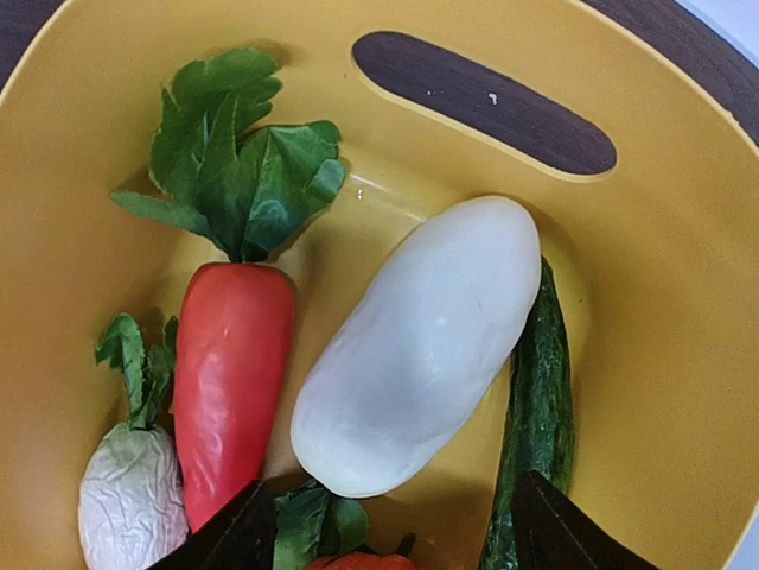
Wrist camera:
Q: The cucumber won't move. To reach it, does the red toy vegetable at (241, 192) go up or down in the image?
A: Down.
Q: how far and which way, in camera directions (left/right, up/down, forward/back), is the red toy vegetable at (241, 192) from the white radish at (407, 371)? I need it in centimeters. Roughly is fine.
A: Left 6 centimetres, up 6 centimetres, forward 2 centimetres.
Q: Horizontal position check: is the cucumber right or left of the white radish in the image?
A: Right.
